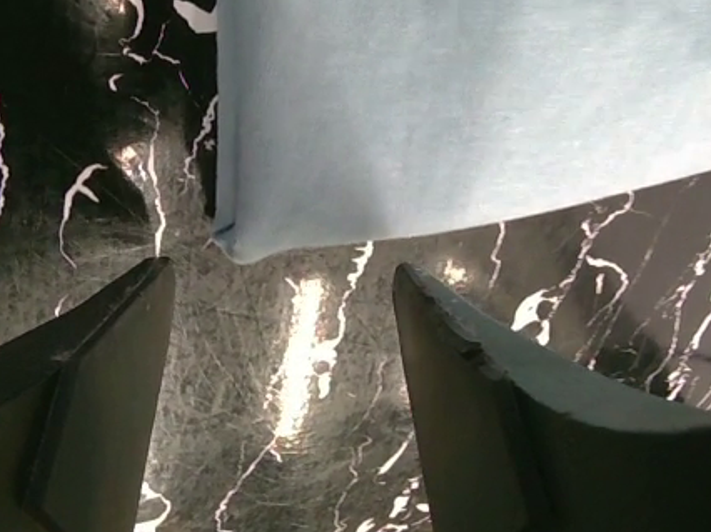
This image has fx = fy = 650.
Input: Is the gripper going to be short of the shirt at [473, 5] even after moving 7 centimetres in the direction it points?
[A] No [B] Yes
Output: A
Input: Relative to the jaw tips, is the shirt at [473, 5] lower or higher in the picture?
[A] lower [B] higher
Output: B
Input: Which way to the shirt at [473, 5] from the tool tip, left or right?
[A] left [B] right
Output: B
